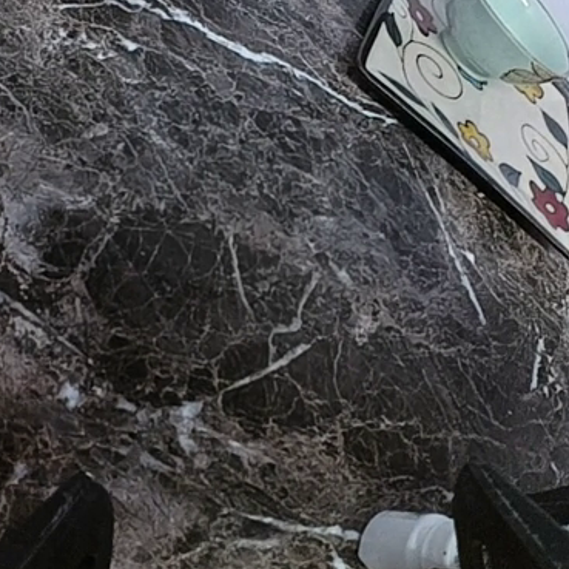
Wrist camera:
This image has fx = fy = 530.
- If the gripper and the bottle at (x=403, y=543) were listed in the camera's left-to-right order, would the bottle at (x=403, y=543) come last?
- yes
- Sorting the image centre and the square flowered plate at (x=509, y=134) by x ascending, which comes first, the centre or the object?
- the centre
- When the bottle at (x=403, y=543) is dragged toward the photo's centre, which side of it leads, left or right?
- left
